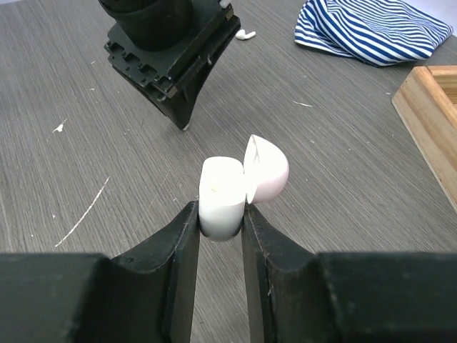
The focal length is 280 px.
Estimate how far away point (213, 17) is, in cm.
21.0
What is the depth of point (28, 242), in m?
0.246
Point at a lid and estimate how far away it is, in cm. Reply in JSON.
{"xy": [265, 164], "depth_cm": 11.9}
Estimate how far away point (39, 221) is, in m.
0.257
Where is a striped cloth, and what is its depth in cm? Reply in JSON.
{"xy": [381, 32], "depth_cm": 39.1}
